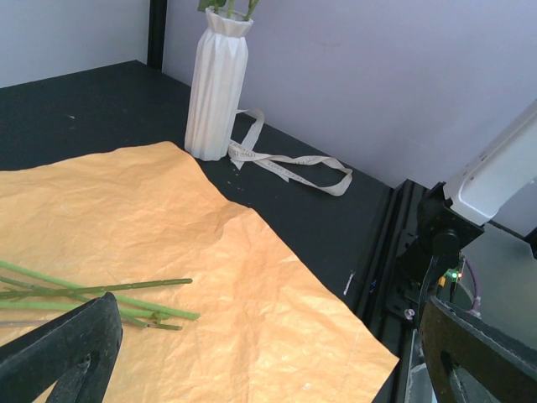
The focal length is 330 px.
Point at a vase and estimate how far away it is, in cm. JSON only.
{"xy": [222, 49], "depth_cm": 47.8}
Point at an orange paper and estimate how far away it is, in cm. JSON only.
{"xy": [126, 214], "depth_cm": 45.2}
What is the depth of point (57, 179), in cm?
46.4
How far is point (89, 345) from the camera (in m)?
0.08
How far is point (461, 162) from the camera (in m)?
0.71
